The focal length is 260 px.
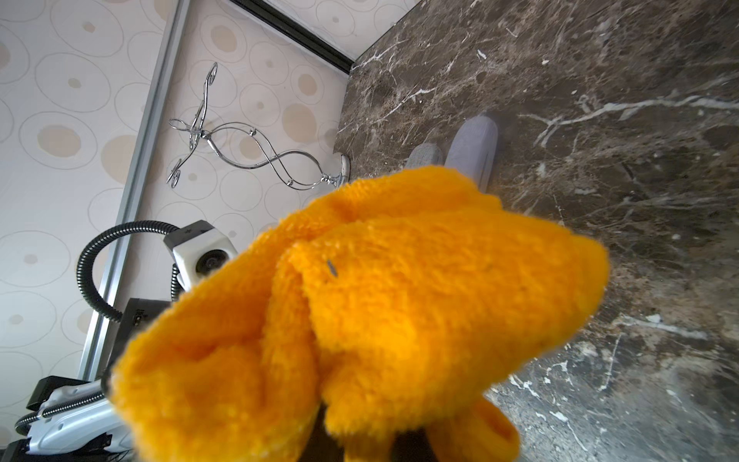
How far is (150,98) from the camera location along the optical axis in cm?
58.3

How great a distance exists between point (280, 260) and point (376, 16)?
75.0cm

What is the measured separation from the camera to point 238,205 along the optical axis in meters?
0.71

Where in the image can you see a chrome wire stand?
(248, 148)

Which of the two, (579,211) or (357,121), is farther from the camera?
(357,121)

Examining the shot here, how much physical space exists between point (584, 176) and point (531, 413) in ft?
0.70

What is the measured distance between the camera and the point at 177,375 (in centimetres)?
5.9

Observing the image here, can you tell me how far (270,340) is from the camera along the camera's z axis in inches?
2.62

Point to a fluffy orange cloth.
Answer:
[360,312]

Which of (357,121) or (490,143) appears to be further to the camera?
(357,121)

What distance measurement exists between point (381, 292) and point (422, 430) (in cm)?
3.1

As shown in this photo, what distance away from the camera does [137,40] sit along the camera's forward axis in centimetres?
57.5

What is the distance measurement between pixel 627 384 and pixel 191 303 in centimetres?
29.2

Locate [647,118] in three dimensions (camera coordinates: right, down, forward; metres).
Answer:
(0.234, -0.087, 0.216)

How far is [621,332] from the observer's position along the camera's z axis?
0.20 m

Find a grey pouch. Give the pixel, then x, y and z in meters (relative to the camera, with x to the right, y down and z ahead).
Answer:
(472, 148), at (0.125, -0.091, 0.311)

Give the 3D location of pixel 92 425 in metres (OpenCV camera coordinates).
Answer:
(-0.310, 0.205, 0.290)

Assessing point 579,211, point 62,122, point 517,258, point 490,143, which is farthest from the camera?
point 62,122

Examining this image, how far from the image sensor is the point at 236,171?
69.8 centimetres

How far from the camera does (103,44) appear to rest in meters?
0.55
